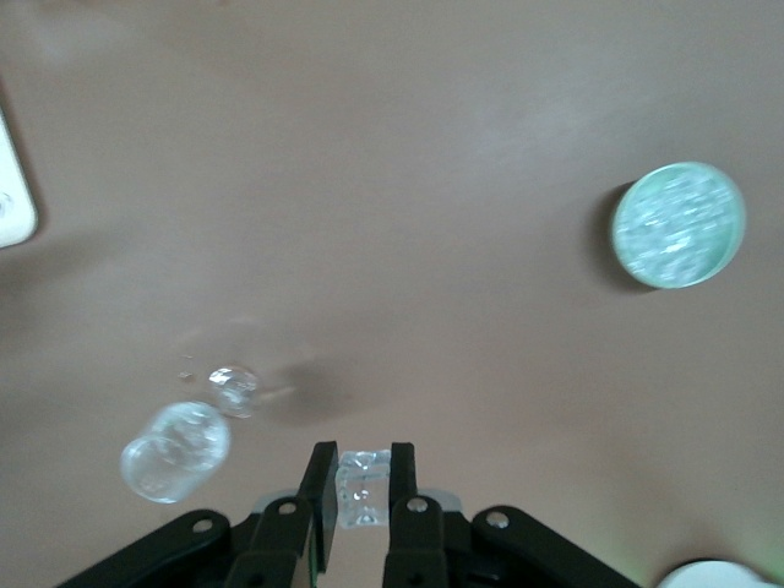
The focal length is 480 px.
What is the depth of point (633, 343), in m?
0.585
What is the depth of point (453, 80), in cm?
54.2
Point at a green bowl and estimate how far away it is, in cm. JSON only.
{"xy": [679, 221], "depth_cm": 51.9}
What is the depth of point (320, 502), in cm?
12.5
